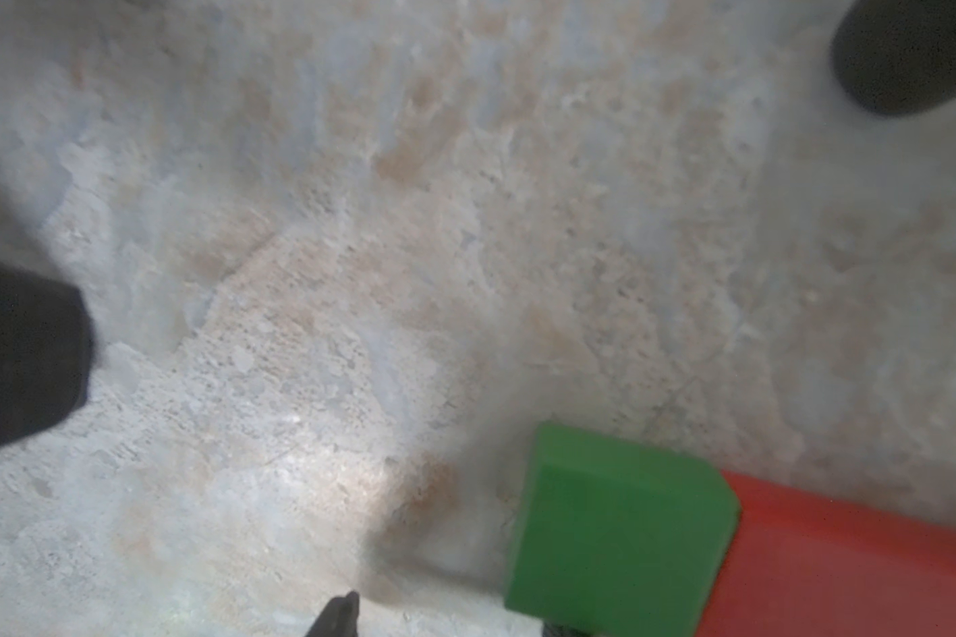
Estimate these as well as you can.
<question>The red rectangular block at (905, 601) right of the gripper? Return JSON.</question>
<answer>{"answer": true}</answer>
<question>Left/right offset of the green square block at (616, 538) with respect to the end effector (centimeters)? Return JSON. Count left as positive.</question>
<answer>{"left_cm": -3}</answer>
